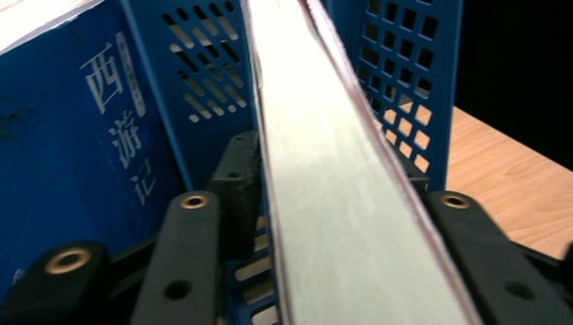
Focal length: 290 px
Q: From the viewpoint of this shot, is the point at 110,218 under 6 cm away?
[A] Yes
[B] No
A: [B]
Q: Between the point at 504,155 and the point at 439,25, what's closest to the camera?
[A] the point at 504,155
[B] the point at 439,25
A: [B]
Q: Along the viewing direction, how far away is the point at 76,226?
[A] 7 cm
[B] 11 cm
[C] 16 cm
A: [B]
